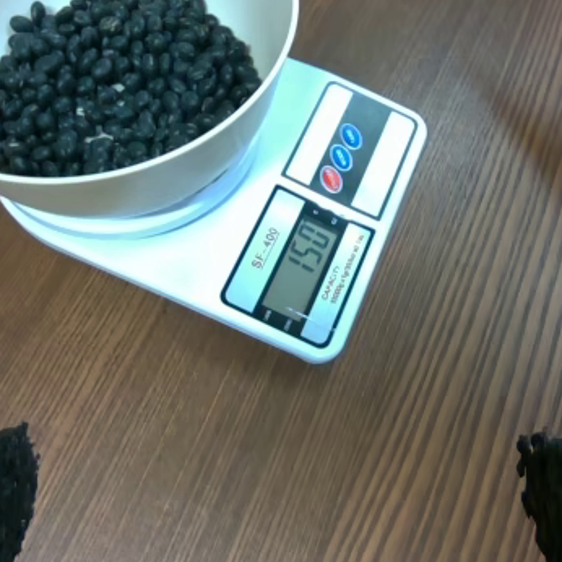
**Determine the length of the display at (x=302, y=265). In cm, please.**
I make the display at (x=302, y=265) about 5.0 cm.

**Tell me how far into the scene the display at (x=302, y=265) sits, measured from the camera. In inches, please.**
10.2 in, roughly.

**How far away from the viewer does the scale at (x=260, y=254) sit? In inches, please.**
It's roughly 10.1 in from the lens.

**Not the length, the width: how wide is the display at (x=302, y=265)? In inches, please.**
Looks like 0.8 in.

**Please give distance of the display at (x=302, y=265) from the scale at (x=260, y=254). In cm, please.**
It comes to 2.1 cm.

